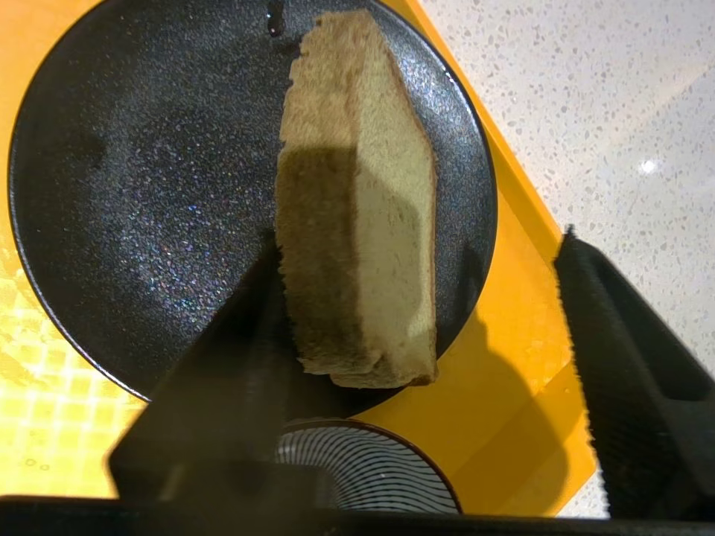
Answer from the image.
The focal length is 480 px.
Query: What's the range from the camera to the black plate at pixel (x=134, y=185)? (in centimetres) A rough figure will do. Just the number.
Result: 20
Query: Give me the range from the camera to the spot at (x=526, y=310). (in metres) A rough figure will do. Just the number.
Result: 0.26
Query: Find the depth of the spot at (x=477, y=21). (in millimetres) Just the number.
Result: 254
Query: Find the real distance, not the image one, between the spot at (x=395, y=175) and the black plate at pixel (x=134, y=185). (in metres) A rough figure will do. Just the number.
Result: 0.13
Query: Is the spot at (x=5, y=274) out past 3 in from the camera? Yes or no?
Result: Yes
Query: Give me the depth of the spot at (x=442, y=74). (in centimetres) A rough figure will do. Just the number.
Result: 22
